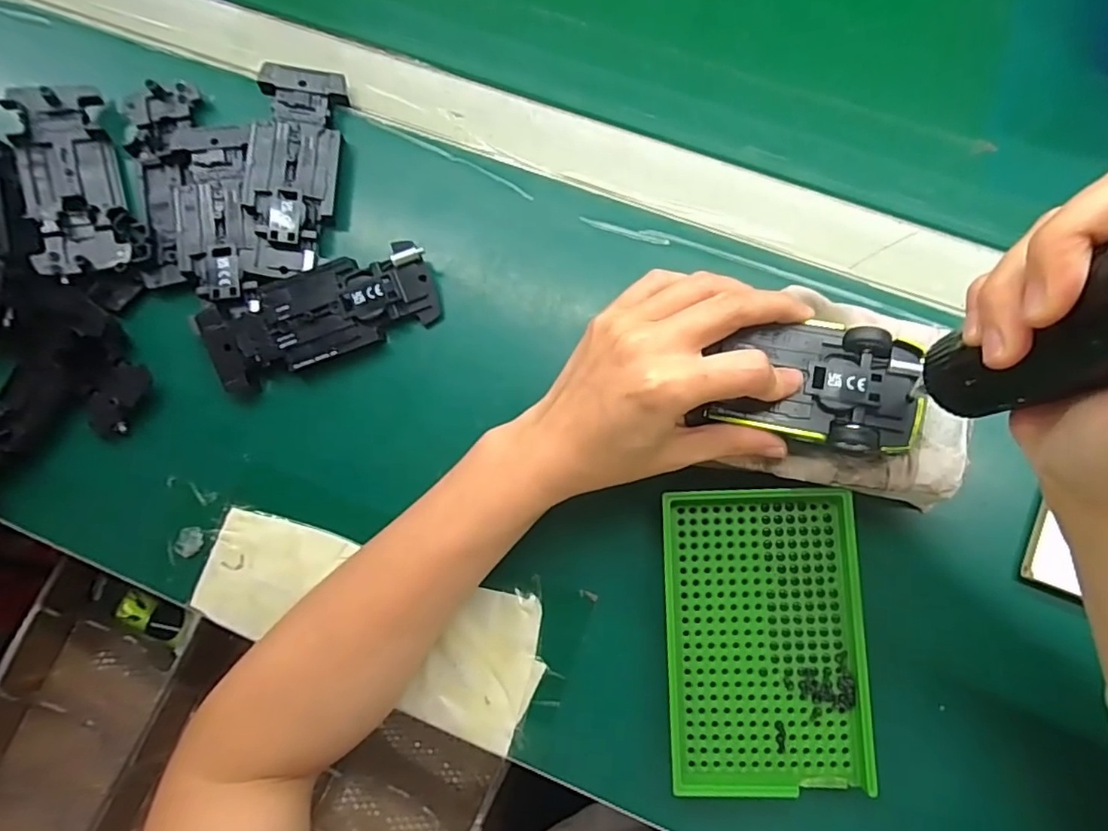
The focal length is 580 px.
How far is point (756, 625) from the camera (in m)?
0.270
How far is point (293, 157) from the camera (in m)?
0.330
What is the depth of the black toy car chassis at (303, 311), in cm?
31.9
